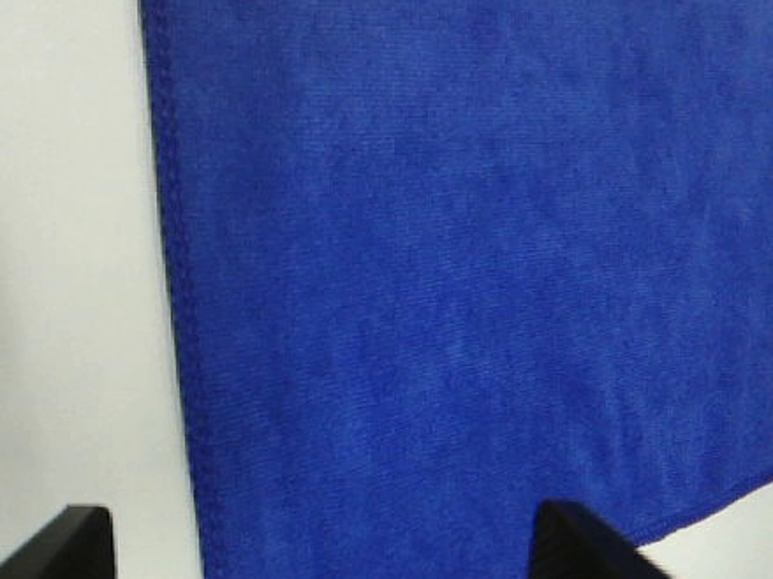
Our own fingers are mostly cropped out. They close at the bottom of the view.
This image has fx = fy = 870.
Q: Determine if the blue towel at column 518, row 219 is positioned left of the end effector.
A: no
Q: Can you tell how far the blue towel is from the camera? No need to be exact.
A: approximately 243 mm
Q: Up or down from the gripper's aim in the wrist cam: how far to the blue towel? No need to be exact.
A: 17 mm up
